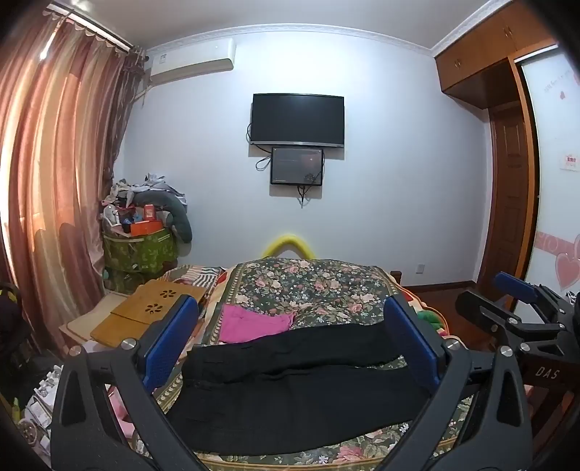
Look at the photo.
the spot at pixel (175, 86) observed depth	1530 mm.
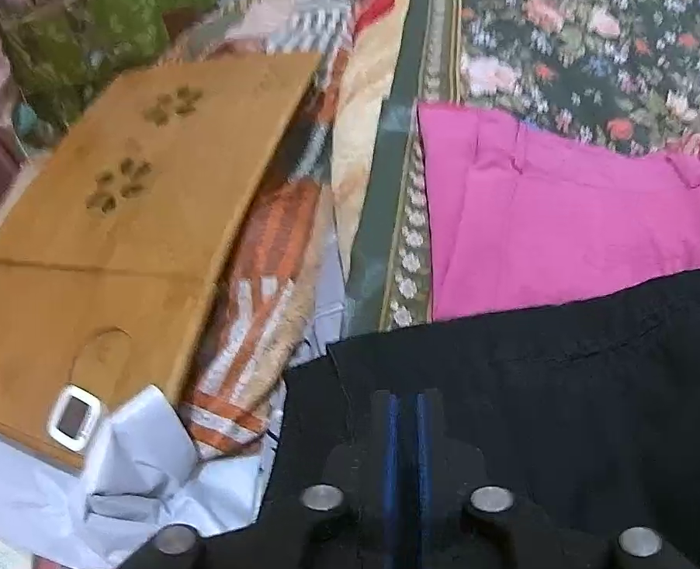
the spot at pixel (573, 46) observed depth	406 mm.
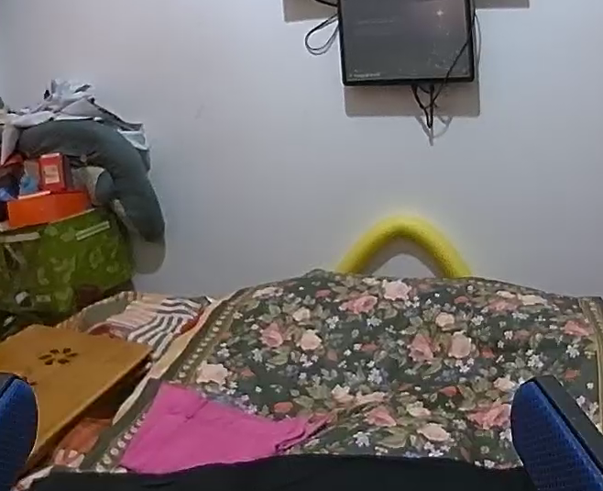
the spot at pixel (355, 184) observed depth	1758 mm.
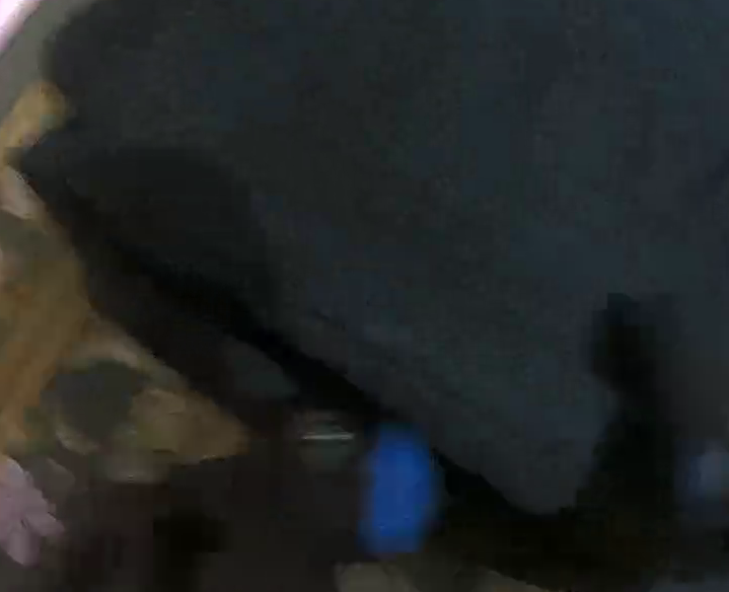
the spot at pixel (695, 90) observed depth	129 mm.
